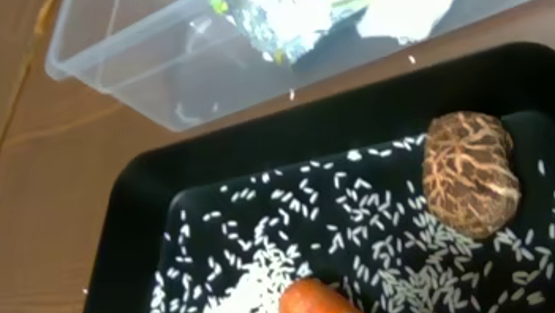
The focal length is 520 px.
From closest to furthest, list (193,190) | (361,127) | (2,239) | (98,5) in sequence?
1. (361,127)
2. (193,190)
3. (98,5)
4. (2,239)

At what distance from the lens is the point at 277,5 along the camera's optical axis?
27.3 cm

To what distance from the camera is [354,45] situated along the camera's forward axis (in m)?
0.302

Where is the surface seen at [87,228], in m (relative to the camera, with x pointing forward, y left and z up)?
(0.412, 0.148, -0.057)

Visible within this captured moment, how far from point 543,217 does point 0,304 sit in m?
0.425

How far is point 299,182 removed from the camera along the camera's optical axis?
0.300m

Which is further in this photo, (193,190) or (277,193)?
(193,190)

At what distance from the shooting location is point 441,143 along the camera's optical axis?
0.233 meters

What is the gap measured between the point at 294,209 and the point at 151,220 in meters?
0.110

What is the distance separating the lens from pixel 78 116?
502 mm

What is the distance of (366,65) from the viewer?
0.316 m

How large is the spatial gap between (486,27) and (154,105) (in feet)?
0.705

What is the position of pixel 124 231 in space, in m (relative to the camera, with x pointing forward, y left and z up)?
(0.335, 0.098, -0.049)

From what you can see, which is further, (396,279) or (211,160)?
(211,160)

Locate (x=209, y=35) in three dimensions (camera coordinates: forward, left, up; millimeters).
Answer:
(292, 37, 66)

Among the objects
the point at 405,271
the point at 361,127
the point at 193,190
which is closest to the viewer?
the point at 405,271

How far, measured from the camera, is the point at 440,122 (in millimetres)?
240

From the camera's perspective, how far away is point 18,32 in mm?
628

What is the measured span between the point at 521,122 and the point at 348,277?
0.365ft

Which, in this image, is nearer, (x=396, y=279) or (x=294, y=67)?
(x=396, y=279)

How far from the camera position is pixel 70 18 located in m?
0.357

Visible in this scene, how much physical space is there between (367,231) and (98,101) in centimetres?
32.4

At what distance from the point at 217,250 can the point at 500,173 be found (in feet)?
0.572
